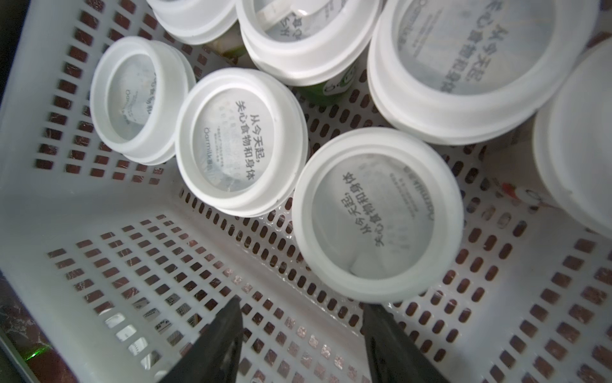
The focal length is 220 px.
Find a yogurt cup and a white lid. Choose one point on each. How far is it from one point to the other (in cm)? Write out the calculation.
Yogurt cup: pixel (243, 133), depth ≈ 11.3 cm
White lid: pixel (379, 206), depth ≈ 9.3 cm
Difference across the image ≈ 7.2 cm
Depth difference = 11.3 − 9.3 = 2.0 cm
Straight-line distance = √(difference across the image² + depth difference²) = √(7.2² + 2.0²) = 7.5 cm
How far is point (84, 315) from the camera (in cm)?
11.7
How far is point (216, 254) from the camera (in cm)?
18.9
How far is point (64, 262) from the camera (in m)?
0.136
